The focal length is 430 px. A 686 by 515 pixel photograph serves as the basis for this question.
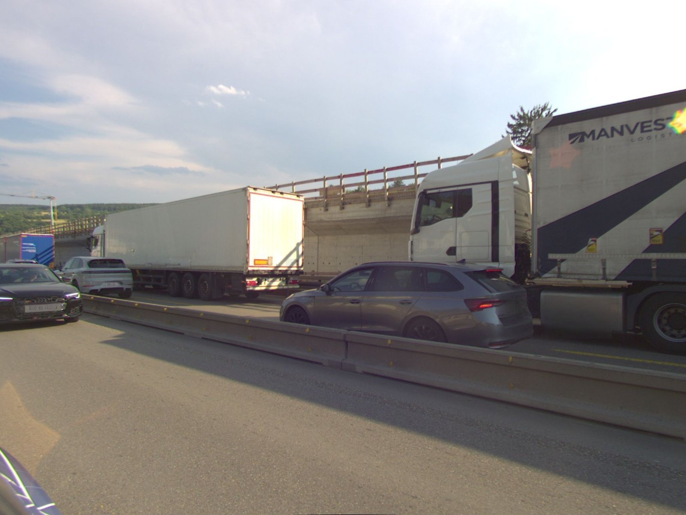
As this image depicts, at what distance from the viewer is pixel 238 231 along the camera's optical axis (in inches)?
583

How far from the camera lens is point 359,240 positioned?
21379 mm

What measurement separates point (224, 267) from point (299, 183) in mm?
8447

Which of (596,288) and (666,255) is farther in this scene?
(596,288)

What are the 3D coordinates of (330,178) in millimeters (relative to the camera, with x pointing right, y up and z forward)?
(-599, 3761, 21010)

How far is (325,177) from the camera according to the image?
21.2m

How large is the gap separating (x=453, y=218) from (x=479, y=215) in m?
0.56

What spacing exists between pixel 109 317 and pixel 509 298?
10.2 meters

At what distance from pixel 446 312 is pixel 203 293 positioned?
1283 centimetres

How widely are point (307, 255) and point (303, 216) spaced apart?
4.68ft

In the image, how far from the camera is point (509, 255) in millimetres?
8262

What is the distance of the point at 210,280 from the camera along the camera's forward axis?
16.2 m

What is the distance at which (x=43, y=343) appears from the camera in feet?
26.4

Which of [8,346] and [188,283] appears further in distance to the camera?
[188,283]

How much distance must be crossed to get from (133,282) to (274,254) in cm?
629

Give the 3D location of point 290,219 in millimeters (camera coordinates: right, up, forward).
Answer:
(-1881, 1325, 15442)

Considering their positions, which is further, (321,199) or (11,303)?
(321,199)

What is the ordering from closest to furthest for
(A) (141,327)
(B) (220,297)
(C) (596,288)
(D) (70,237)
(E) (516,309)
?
(E) (516,309)
(C) (596,288)
(A) (141,327)
(B) (220,297)
(D) (70,237)

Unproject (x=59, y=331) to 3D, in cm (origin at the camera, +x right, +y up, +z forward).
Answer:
(-620, -157, 949)

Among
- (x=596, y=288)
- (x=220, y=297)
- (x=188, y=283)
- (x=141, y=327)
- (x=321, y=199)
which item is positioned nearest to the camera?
(x=596, y=288)

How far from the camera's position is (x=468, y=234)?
28.9ft

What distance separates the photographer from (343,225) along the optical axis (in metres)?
20.9

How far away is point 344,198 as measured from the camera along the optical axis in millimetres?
20482
